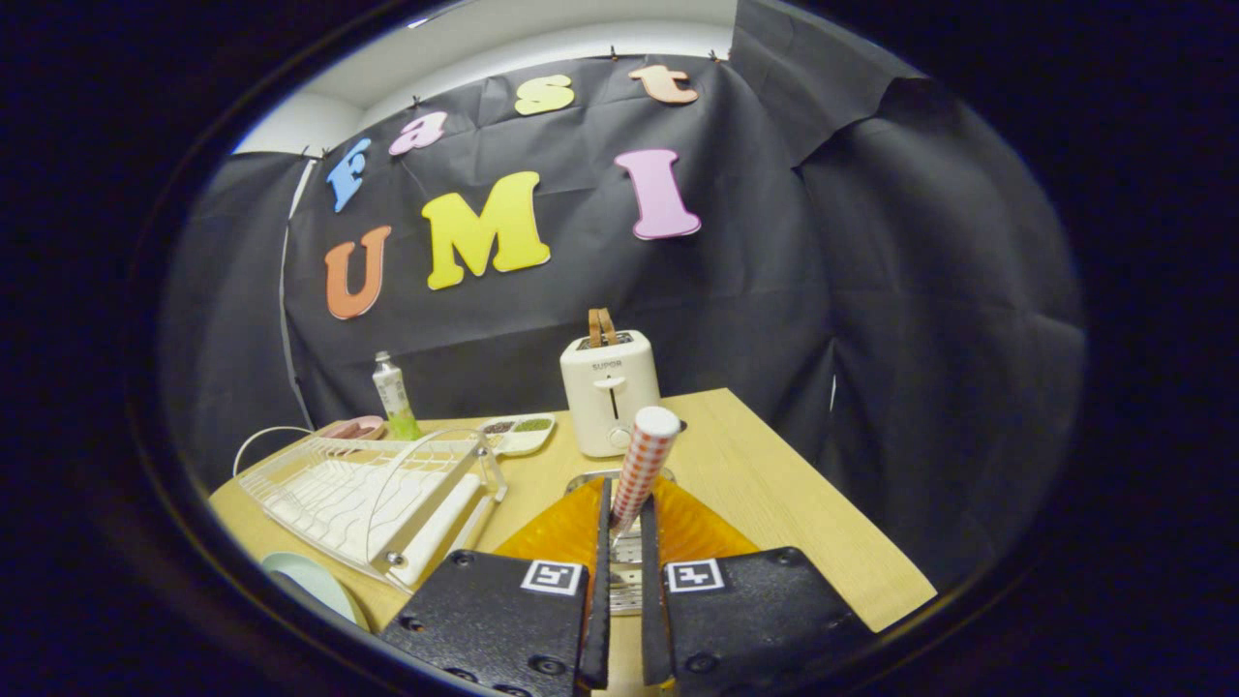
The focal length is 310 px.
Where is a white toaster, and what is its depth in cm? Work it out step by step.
Position in the image: (608, 371)
Edge pixels: (567, 402), (657, 386)
Size in the image = sqrt((657 - 567)^2 + (402 - 386)^2) = 91 px
Physical size: about 11.7 cm
Distance = focal length * physical size / size in the image = 310 * 11.7 / 91 = 39.9 cm
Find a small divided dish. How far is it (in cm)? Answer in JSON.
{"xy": [518, 434], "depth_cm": 50.3}
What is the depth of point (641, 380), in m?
0.375
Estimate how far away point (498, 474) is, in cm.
33.6
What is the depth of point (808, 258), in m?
0.697
